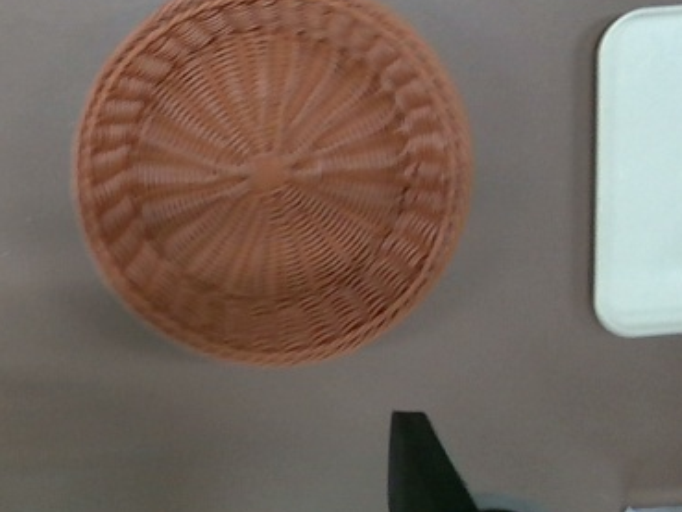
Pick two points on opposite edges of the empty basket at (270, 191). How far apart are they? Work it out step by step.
Actual size: about 29.1 cm
Edge pixels: (73, 170), (470, 170)
Size in pixels = 470 - 73 = 397 px
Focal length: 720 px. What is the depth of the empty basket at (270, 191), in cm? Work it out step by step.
Distance = focal length * actual size / size in pixels = 720 * 29.1 / 397 = 52.8 cm
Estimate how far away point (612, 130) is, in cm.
56.9
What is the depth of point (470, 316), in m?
0.604
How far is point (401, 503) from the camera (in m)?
0.136
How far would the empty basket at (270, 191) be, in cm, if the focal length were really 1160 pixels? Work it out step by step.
Distance = focal length * actual size / size in pixels = 1160 * 29.1 / 397 = 85.0 cm
